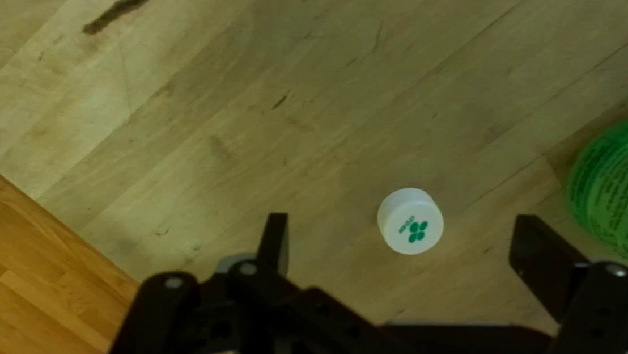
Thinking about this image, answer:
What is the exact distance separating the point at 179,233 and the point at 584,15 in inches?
8.32

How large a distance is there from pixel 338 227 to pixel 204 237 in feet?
0.224

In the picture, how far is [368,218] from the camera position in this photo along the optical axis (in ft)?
0.695

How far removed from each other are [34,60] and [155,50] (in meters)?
0.050

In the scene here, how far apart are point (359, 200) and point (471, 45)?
3.43 inches

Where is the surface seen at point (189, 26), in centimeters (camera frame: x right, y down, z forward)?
(-5.1, -6.2, 17.3)

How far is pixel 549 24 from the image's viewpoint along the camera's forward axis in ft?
0.589

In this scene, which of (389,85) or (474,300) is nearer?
(389,85)

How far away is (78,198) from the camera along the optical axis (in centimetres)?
20.0

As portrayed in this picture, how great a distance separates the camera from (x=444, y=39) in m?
0.180

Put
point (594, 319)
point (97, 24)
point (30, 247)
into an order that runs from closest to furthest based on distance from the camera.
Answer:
point (594, 319)
point (97, 24)
point (30, 247)

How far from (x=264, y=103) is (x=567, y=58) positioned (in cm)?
13.7

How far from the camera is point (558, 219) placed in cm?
21.8

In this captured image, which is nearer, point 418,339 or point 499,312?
point 418,339

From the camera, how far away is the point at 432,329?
0.094 metres

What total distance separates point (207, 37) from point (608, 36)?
17.5cm

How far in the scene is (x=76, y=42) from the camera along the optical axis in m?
0.174

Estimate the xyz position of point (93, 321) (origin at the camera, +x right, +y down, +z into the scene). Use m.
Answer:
(-0.691, 0.454, 1.308)

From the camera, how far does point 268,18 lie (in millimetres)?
173

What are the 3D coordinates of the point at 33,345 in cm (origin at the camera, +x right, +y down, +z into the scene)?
(-89.9, 54.1, 134.1)

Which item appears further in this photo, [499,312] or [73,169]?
[499,312]

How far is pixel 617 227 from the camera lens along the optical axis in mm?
173

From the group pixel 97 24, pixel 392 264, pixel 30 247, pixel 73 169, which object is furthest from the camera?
pixel 30 247
